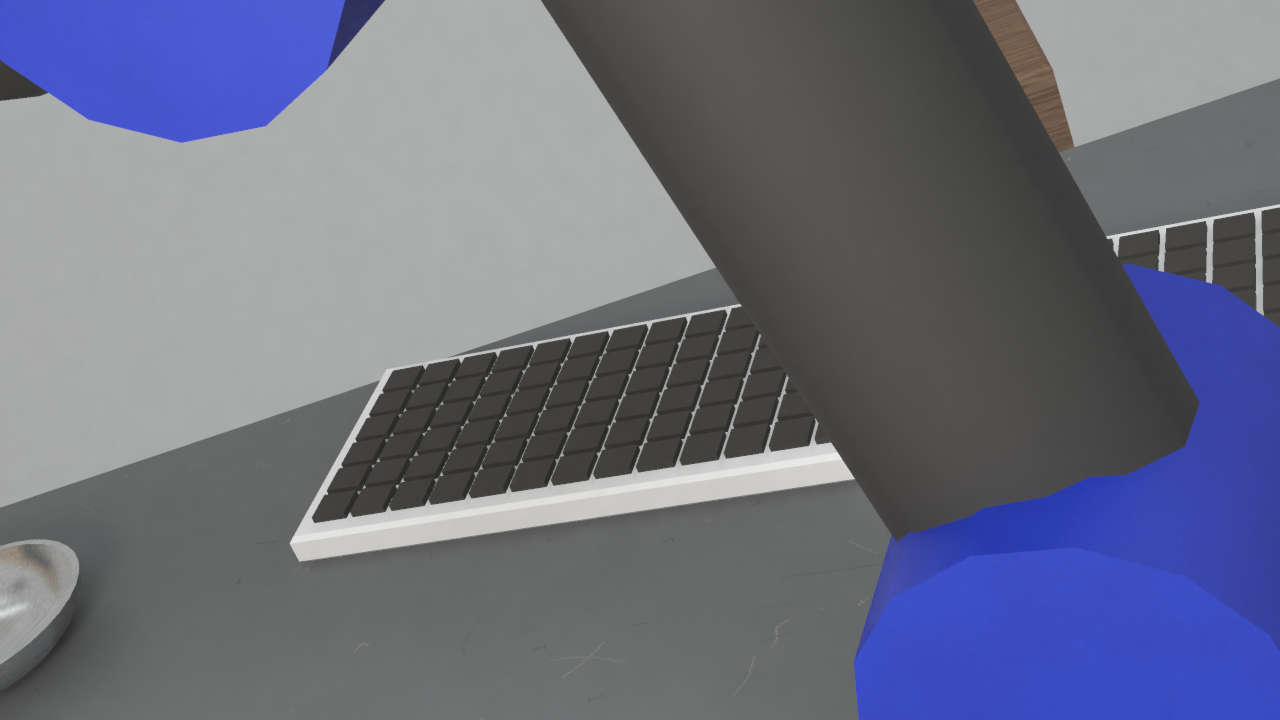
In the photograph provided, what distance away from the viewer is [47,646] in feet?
2.971

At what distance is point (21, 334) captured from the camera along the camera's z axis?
10.796 feet

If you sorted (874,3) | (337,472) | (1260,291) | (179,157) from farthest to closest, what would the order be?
(179,157), (337,472), (1260,291), (874,3)

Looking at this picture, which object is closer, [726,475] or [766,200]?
[766,200]

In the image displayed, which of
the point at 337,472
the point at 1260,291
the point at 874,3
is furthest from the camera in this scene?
the point at 337,472

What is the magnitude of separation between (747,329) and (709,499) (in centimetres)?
10.1

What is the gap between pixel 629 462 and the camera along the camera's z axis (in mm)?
864

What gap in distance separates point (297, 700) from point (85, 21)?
487mm

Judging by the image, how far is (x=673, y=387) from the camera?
0.904m

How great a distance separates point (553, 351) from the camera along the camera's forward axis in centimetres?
96.5

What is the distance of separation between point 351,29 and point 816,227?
0.092 m

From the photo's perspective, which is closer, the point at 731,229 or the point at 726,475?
the point at 731,229

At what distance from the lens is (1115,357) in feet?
1.275

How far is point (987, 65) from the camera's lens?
0.373 meters

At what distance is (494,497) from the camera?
2.898ft

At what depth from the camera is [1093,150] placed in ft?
3.221

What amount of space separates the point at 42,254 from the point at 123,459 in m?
0.856

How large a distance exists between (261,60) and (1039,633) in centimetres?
17.5

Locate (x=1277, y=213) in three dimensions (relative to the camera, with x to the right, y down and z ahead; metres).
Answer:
(0.254, -0.058, 0.850)

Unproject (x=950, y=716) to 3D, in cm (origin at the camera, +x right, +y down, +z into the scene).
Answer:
(5.9, 6.8, 40.7)

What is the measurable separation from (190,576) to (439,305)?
193.0 centimetres

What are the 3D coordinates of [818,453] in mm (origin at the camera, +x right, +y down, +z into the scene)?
(69, 36, 827)
